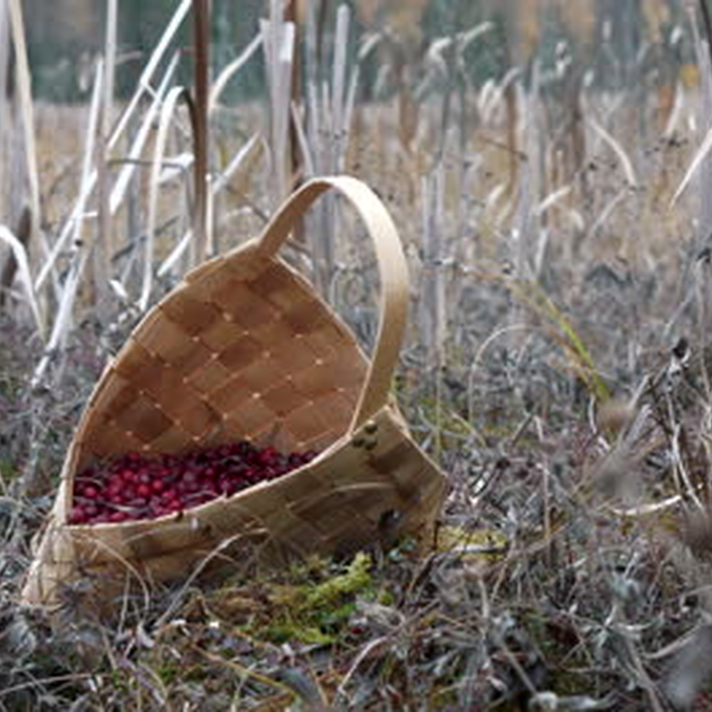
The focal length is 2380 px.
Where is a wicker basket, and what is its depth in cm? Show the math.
Position in the image: (262, 400)
Edge pixels: (25, 600), (403, 271)
Span in pixels = sqrt((403 - 25)**2 + (600 - 271)**2) = 501 px
Actual span ~ 38.4 cm
Distance = focal length * actual span / span in pixels = 2380 * 38.4 / 501 = 182.4 cm
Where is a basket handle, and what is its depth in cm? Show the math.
Position in the image: (387, 276)
Edge pixels: (327, 179), (389, 395)
Span in pixels = sqrt((389 - 327)**2 + (395 - 179)**2) = 225 px
Actual span ~ 15.0 cm
Distance = focal length * actual span / span in pixels = 2380 * 15.0 / 225 = 158.7 cm
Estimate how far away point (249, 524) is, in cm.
162.1
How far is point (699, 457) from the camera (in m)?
1.601
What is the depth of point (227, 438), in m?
1.917
